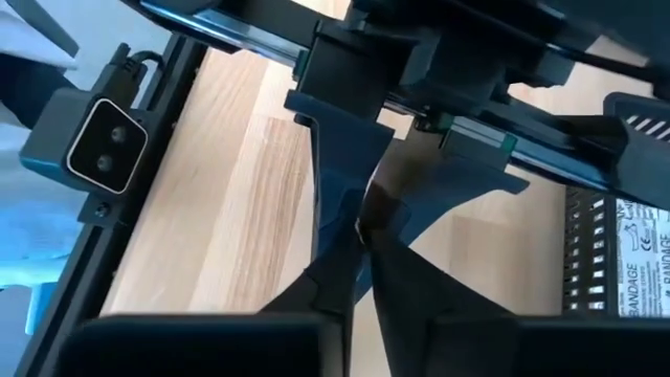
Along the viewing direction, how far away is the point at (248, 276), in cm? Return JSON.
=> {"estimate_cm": 19.5}
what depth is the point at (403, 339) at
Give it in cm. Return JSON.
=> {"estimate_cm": 7.5}
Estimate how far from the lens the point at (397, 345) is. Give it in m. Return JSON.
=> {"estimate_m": 0.079}
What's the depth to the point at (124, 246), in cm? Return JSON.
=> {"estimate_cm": 20.4}
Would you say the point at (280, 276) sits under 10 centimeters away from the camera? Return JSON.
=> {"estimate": false}
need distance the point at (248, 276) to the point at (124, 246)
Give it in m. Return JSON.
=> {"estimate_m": 0.080}
